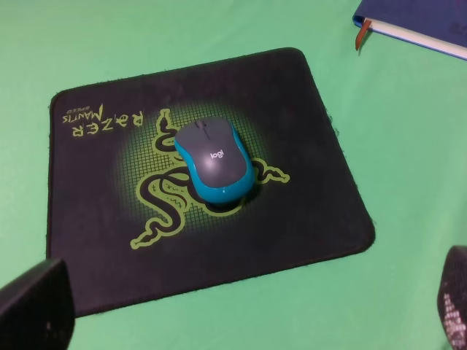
The forward offset of the teal-blue mouse at column 213, row 159 from the gripper's fingertips along the gripper's axis is 9 in.
